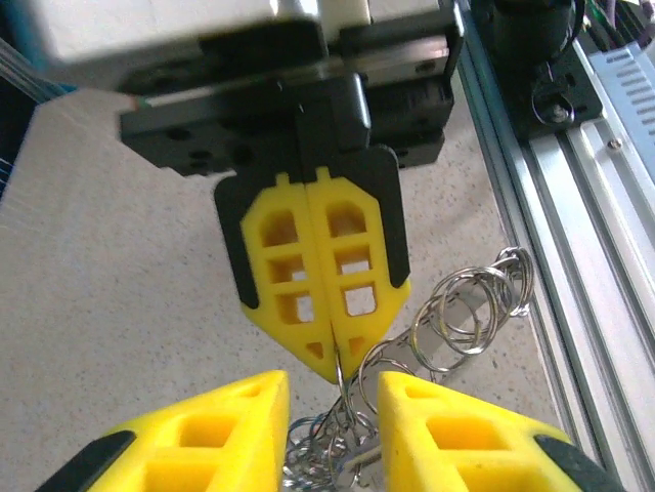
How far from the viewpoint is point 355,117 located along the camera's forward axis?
0.106 m

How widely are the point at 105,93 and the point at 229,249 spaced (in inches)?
27.03

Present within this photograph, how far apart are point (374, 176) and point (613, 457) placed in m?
0.265

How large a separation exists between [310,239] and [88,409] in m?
0.411

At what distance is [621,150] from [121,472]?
0.393 meters

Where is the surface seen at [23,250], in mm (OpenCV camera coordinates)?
(-428, 7, 554)

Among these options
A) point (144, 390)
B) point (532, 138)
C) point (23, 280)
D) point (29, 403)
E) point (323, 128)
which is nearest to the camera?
point (323, 128)

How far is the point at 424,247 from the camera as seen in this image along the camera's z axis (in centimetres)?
34.7

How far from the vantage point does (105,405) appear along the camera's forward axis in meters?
0.396

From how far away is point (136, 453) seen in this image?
0.058 meters

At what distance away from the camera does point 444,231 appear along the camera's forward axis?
346mm

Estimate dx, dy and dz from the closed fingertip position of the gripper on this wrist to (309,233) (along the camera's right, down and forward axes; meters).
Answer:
(-0.006, -0.038, 0.018)

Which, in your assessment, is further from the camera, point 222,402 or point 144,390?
point 144,390

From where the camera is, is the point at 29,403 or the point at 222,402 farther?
the point at 29,403

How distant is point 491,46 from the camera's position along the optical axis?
0.393 meters

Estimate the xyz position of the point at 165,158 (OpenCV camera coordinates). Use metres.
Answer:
(-0.051, -0.027, 0.126)

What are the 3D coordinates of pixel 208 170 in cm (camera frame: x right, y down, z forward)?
(-4.2, -2.6, 14.0)

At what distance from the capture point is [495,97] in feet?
1.258

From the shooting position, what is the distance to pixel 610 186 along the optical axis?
1.024ft

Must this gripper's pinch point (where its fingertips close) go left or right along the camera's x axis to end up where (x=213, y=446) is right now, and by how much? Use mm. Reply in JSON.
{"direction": "left", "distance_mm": 22}

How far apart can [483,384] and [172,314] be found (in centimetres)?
30.4

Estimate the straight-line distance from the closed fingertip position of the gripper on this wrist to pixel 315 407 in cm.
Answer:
24.9

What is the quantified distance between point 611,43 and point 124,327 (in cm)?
56.1

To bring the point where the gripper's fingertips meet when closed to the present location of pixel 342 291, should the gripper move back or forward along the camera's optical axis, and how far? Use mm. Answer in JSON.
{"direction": "forward", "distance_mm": 23}

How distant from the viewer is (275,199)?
11.0 cm

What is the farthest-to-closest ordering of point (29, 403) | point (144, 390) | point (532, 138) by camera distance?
1. point (29, 403)
2. point (144, 390)
3. point (532, 138)

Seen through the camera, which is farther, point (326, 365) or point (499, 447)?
point (326, 365)
